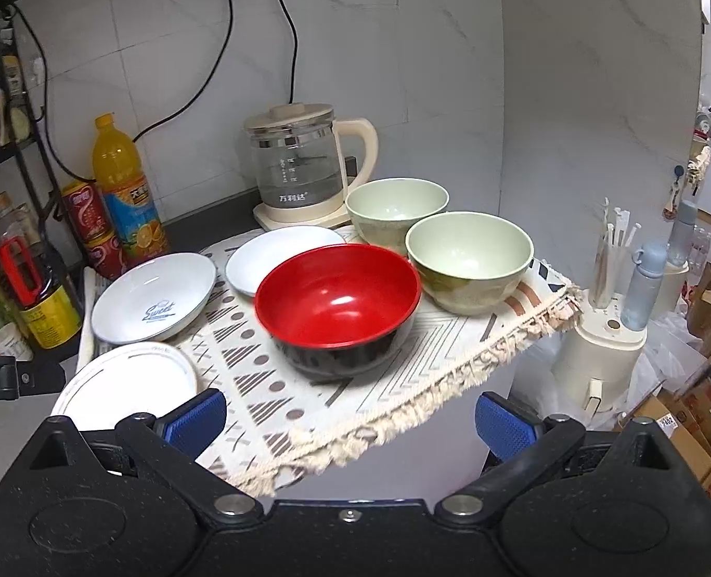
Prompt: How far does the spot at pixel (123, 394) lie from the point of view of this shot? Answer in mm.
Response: Roughly 379 mm from the viewpoint.

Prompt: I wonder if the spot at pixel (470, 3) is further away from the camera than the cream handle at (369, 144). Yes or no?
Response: Yes

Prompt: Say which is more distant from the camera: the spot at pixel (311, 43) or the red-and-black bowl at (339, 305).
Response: The spot at pixel (311, 43).

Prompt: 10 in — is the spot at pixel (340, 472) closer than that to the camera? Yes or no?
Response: No

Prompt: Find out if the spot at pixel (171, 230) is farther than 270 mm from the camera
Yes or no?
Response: Yes

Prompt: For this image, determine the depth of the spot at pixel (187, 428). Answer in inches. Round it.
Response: Maybe 4 in.

